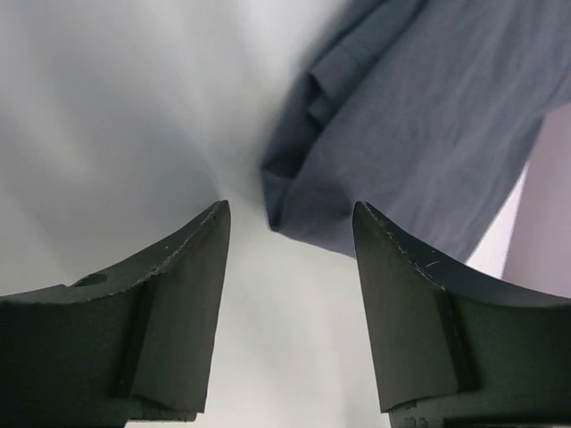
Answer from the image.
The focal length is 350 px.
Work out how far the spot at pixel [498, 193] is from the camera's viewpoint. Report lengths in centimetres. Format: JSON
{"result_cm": 27.8}
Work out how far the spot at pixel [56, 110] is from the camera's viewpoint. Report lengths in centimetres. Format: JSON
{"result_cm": 12.2}
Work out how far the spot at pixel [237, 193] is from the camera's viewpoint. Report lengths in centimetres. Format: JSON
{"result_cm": 17.3}
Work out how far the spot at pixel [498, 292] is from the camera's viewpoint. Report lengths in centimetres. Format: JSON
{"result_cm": 6.7}
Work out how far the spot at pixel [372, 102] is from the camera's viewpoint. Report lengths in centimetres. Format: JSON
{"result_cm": 17.0}
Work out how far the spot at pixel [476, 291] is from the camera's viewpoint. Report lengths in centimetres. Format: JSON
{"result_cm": 6.8}
